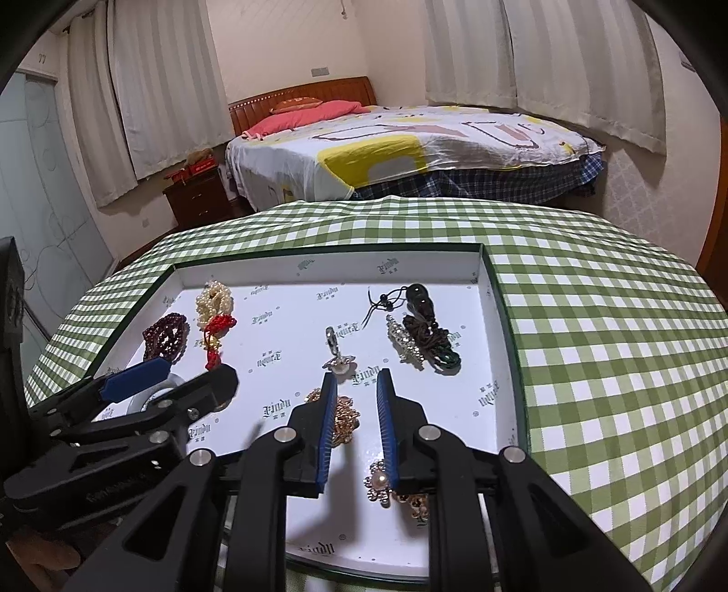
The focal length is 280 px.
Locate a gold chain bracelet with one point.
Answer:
(344,415)

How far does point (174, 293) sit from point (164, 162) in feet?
7.353

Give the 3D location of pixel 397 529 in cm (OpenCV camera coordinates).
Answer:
(2.0, 10.1, 10.0)

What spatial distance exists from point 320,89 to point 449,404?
9.132ft

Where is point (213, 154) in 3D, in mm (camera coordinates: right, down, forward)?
(-1186, -1324, 1835)

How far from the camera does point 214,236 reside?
39.5 centimetres

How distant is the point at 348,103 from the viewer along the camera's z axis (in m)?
1.743

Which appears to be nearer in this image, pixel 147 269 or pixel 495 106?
pixel 147 269

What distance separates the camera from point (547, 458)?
0.107m

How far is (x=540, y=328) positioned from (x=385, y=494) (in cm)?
15.4

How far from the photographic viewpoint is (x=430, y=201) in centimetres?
41.1

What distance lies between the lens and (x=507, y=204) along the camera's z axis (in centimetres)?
37.2

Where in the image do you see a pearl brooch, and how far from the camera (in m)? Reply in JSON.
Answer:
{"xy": [380, 483], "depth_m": 0.115}

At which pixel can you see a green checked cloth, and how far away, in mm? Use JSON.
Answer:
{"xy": [592, 319], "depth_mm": 164}

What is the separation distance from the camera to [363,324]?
20.2 cm

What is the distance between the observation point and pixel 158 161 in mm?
1585

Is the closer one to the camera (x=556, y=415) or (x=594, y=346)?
(x=556, y=415)

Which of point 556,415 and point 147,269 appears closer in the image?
point 556,415

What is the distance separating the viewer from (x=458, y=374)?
158 mm

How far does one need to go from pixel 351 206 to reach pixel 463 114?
1062mm
